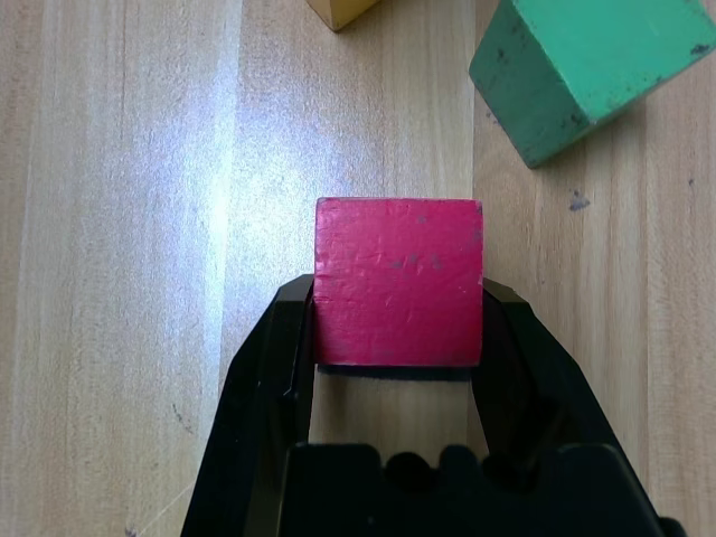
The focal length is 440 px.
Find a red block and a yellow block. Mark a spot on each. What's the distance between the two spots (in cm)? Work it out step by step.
Red block: at (398, 262), depth ≈ 11.0 cm
Yellow block: at (331, 17), depth ≈ 14.5 cm
Gap across the image ≈ 8.4 cm
Depth gap = 14.5 − 11.0 = 3.5 cm
Straight-line distance = √(gap across the image² + depth gap²) = √(8.4² + 3.5²) = 9.1 cm
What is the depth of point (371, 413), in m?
0.142
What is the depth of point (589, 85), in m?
0.112
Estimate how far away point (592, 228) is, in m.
0.143
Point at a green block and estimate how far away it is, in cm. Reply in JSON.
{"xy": [557, 66], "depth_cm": 11.2}
